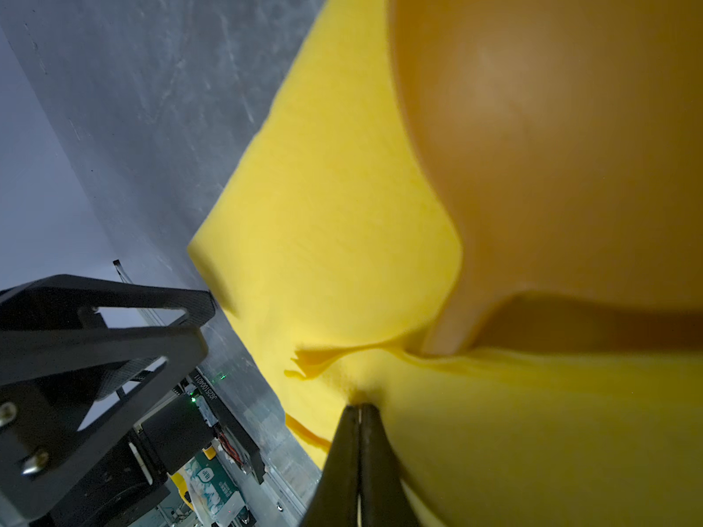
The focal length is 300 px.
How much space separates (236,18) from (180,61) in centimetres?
3.7

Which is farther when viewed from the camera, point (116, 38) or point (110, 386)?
point (110, 386)

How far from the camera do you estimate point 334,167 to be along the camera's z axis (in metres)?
0.060

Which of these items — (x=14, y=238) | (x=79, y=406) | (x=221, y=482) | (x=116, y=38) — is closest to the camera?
(x=116, y=38)

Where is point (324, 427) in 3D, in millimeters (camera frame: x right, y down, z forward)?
(-11, 61, 120)

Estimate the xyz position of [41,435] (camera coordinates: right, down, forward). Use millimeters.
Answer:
(-116, 60, 116)

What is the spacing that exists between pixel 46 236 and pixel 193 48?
0.518 meters

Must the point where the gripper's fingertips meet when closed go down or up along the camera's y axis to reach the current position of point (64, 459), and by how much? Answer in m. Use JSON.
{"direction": "down", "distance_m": 0.023}

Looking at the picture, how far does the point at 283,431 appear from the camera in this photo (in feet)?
0.635

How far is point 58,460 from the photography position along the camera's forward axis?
0.390 feet

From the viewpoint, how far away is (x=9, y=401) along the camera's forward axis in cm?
10.9

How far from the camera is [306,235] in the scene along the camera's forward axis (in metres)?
0.077

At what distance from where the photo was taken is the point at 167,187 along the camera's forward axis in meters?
0.148

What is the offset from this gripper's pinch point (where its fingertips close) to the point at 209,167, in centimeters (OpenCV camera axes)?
(-5.2, -7.9, 0.9)

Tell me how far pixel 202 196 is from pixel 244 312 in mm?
50

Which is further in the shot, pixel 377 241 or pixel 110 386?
pixel 110 386

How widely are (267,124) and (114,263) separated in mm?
589

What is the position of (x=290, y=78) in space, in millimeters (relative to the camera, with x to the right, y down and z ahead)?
(-12, -35, 60)

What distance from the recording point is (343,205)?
6.3 cm

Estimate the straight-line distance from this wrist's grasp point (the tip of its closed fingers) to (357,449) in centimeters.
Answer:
2.1

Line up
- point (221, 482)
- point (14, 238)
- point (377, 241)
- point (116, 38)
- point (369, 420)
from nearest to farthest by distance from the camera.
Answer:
1. point (377, 241)
2. point (369, 420)
3. point (116, 38)
4. point (14, 238)
5. point (221, 482)

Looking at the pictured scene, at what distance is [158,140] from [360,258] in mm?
118

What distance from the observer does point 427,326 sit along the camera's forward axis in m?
0.061

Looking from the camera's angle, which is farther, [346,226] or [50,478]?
[50,478]

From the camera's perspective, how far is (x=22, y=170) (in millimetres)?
379

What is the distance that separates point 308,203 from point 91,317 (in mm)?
162

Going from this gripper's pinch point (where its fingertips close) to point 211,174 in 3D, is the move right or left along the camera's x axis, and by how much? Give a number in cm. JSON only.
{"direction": "left", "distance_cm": 5.1}
